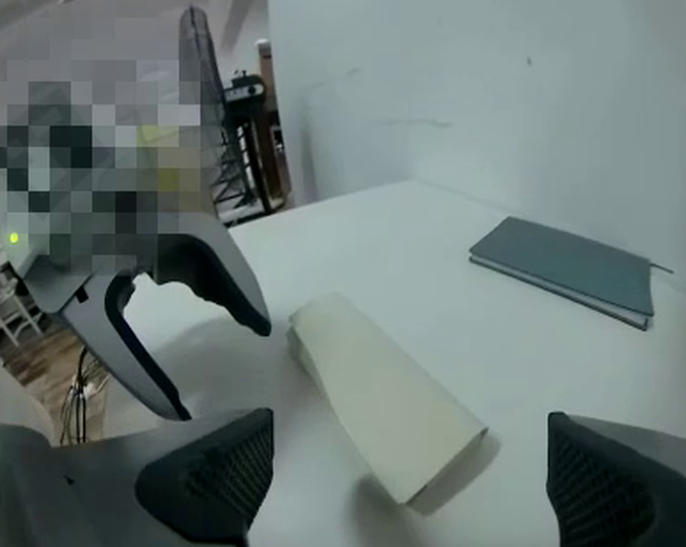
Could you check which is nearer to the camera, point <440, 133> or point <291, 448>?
point <291, 448>

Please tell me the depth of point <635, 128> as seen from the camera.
19.1cm

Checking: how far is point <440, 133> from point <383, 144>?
23.8cm

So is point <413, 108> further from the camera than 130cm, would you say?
no

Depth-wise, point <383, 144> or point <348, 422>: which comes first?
point <348, 422>

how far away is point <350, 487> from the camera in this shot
13.8cm

